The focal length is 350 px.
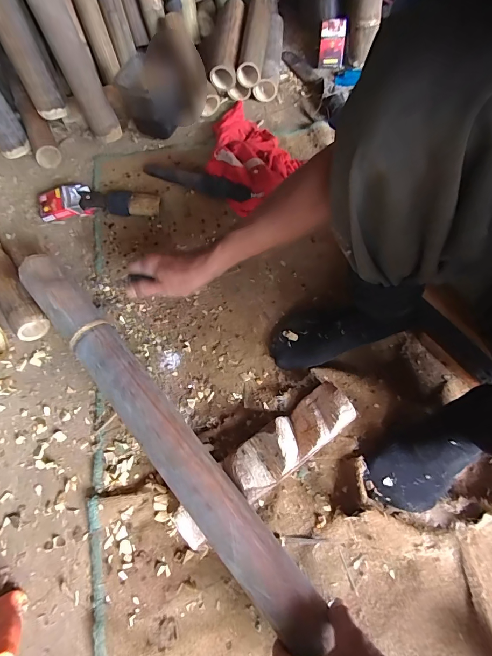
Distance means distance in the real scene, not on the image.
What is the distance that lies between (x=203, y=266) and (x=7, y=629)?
517 millimetres

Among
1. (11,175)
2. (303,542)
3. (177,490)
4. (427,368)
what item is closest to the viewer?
(177,490)

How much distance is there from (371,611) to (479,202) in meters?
0.53

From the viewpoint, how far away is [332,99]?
0.82m

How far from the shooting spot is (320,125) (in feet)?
2.64

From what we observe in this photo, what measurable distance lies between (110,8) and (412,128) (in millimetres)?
944

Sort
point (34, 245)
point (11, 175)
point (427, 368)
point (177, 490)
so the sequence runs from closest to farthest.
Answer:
1. point (177, 490)
2. point (427, 368)
3. point (34, 245)
4. point (11, 175)

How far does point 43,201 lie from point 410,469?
846mm

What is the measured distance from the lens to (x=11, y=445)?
0.59 metres

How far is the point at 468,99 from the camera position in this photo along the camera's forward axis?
0.578 ft

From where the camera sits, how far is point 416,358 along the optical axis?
1.982ft

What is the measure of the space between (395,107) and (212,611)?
594 millimetres

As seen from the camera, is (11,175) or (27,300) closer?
(27,300)

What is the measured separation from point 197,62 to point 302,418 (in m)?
0.94

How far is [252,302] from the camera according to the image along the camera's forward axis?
669 millimetres

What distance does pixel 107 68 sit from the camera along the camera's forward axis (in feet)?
2.81

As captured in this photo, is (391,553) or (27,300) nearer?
(391,553)

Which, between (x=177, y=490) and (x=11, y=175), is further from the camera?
(x=11, y=175)

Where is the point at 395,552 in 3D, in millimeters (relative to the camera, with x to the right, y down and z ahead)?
(209, 313, 494)

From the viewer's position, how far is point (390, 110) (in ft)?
0.65

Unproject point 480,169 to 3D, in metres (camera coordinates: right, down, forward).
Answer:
(0.132, -0.089, 0.199)

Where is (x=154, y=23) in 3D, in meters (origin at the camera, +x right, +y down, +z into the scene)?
(-0.224, -0.742, 0.864)

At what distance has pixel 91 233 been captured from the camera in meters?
0.75
